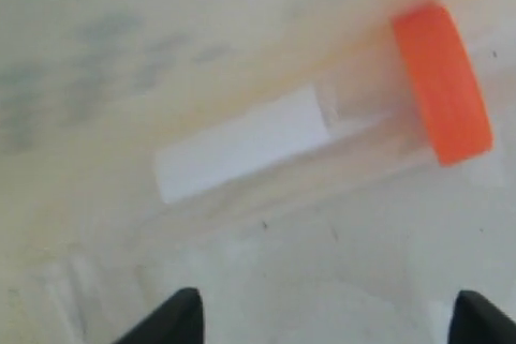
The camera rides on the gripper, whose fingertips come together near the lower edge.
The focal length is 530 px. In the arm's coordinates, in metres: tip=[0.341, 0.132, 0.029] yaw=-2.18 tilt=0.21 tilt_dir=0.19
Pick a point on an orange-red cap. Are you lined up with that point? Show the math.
Orange-red cap: at (430, 43)
Where the gripper would land: (342, 281)
Gap right in the picture ≈ 0.019 m
Gap up in the picture ≈ 0.062 m
Picture right, in the arm's axes = (cos(yaw), sin(yaw)) = (cos(-2.18), sin(-2.18)) = (-0.572, -0.820)
Picture up, in the arm's axes = (-sin(yaw), cos(yaw)) = (0.820, -0.572)
Move = gap right × picture right + gap up × picture up = 0.019 × (-0.572, -0.820) + 0.062 × (0.820, -0.572) = (0.040, -0.051) m
New position = tip + move = (0.341, 0.132) + (0.040, -0.051) = (0.381, 0.081) m
Distance to move = √(0.040² + (-0.051)²) = 0.065 m
Lined up (within 0.02 m)? 0.065 ≥ 0.02, so no
